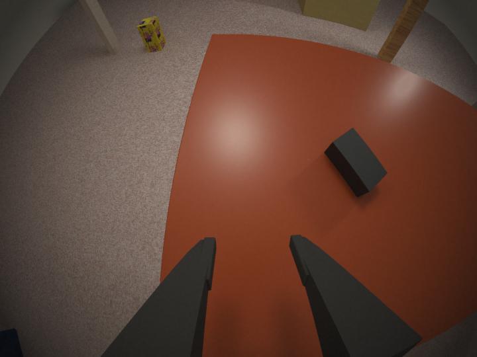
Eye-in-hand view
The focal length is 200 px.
- L/R of the block at pixel (356, 162) w.r.t. gripper: Right
- jaw alignment to point (255, 340): Right: 1.1 centimeters, down: 17.1 centimeters
- planar gripper move to point (202, 75): Left: 6.9 centimeters, up: 14.8 centimeters
- wrist image vertical delta from the gripper's centerline to the block at pixel (356, 162): Up: 2.8 centimeters
- fingertips to point (325, 213): 14.8 centimeters
- fingertip plane to the block at pixel (356, 162): 10.7 centimeters
